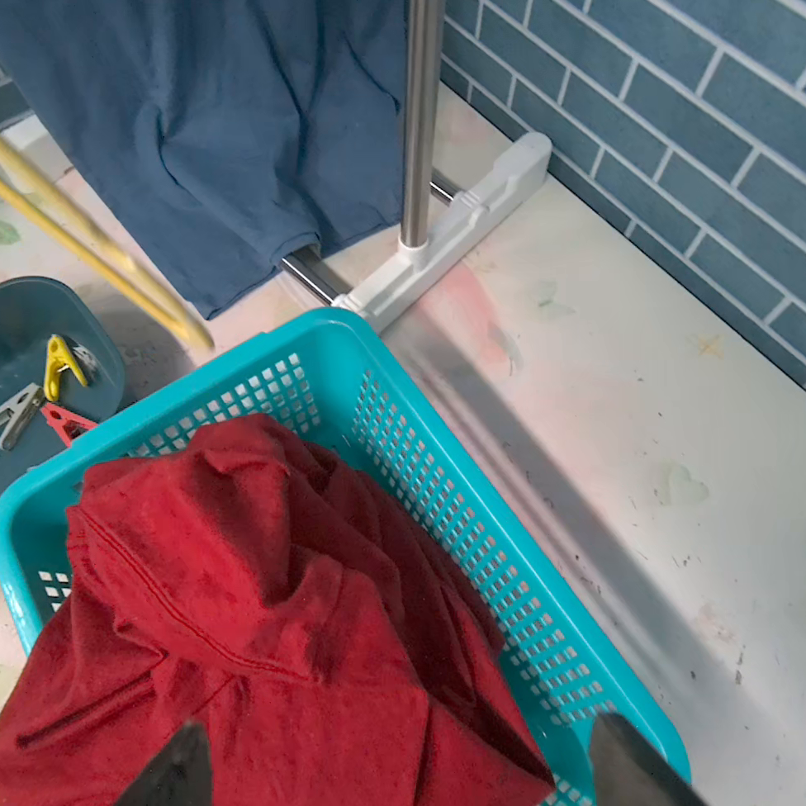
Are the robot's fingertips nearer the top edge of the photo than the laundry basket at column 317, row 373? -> No.
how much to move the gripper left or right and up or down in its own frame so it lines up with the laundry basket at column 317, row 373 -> Left by 5.7 cm, down by 6.8 cm.
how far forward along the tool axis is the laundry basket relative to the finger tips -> 32.8 cm.
